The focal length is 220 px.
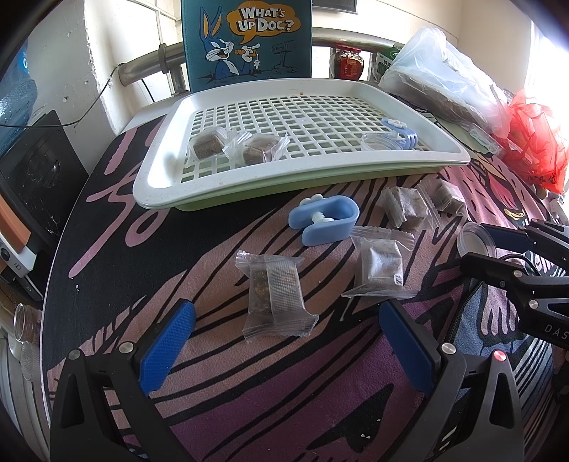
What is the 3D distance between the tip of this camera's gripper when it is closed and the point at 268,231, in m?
0.04

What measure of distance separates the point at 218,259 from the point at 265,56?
1.398 ft

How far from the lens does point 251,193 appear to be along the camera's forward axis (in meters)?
0.15

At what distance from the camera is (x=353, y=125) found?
221 millimetres

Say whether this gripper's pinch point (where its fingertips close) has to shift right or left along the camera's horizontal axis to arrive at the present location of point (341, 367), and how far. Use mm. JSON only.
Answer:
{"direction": "right", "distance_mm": 28}

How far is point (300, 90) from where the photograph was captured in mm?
287

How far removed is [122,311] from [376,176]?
21.8cm

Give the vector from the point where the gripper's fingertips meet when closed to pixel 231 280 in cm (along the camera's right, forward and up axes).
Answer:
(-3.1, -0.7, 1.0)

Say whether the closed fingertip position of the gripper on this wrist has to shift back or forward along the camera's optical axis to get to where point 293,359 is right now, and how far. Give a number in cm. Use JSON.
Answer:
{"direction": "back", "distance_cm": 3.4}

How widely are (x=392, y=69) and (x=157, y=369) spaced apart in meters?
0.59

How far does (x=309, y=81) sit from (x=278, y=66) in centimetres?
13.4

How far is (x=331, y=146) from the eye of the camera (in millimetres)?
188

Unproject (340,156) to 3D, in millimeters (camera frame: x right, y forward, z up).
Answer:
(36, 132, 54)

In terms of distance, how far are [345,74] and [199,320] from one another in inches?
23.07

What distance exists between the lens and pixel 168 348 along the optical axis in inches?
2.99

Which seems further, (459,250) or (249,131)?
(249,131)

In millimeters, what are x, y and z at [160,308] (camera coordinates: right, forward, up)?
(-75, 110, -42)

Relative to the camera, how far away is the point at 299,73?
0.36 metres

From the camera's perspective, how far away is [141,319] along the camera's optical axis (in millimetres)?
105

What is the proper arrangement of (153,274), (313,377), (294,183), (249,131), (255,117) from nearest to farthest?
(313,377), (153,274), (294,183), (249,131), (255,117)

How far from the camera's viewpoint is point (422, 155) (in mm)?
143

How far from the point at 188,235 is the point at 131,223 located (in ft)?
0.20

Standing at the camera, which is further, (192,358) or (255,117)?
(255,117)

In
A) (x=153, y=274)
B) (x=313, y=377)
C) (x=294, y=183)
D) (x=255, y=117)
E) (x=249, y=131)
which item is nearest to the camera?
(x=313, y=377)

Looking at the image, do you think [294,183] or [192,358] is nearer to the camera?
[192,358]

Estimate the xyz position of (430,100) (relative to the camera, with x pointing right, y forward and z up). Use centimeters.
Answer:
(29.0, 30.1, 27.7)

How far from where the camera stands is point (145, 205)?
0.11m
